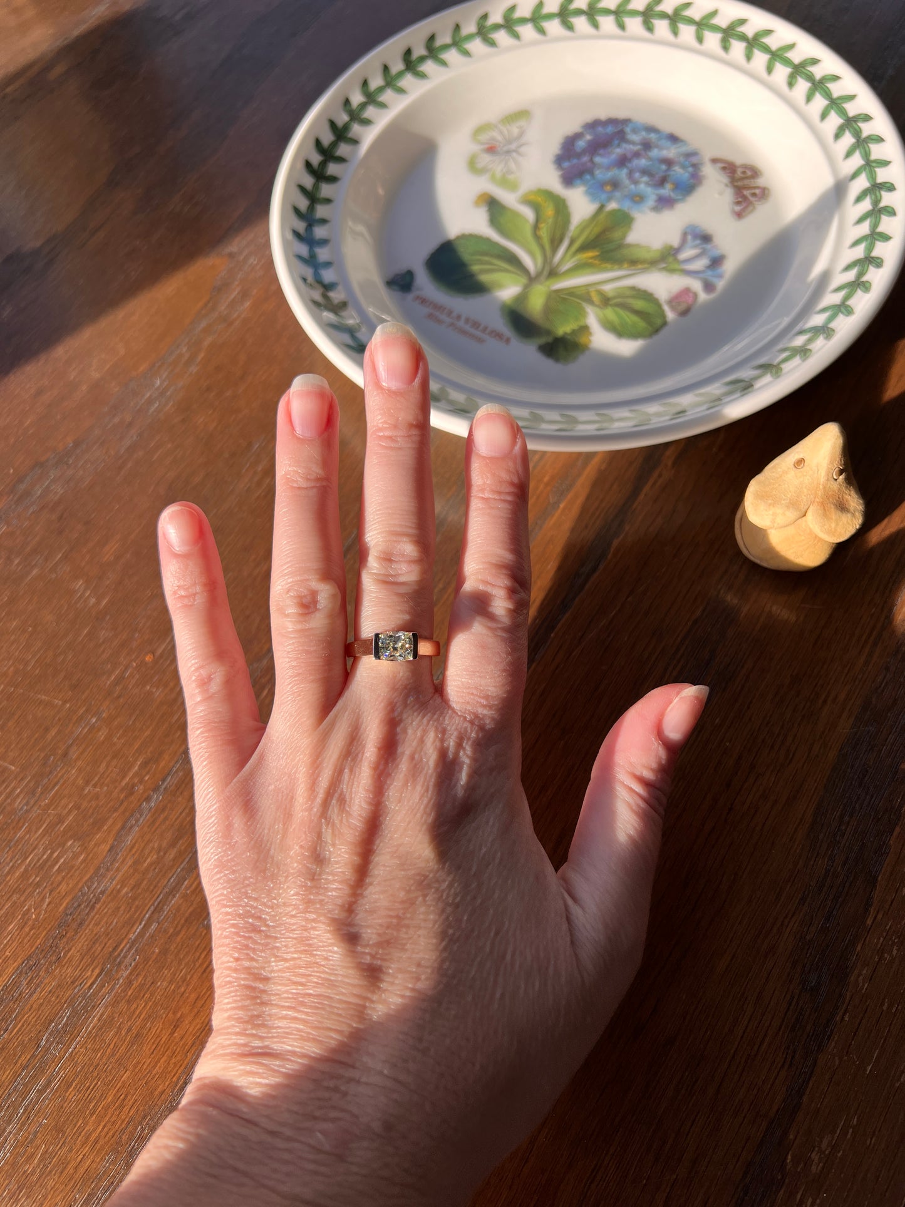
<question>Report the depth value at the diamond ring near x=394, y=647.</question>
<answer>24.2 cm or so.</answer>
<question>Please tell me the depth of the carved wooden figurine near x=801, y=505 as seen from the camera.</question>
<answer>About 23.9 cm.</answer>
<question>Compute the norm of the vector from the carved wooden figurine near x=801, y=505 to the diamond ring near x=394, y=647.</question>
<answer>Close to 9.8 cm.</answer>
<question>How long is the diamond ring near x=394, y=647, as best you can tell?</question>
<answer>Looks like 2.2 cm.</answer>
